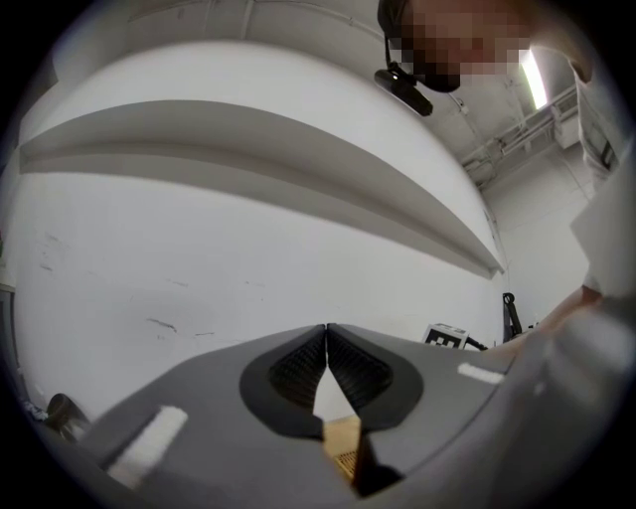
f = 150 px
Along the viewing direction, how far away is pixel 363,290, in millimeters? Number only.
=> 433
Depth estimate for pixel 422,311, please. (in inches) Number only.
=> 20.7
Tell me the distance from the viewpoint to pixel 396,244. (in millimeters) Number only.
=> 552
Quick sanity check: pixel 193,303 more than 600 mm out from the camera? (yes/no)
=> no
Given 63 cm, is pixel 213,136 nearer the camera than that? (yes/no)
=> yes
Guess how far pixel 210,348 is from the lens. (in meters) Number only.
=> 0.239
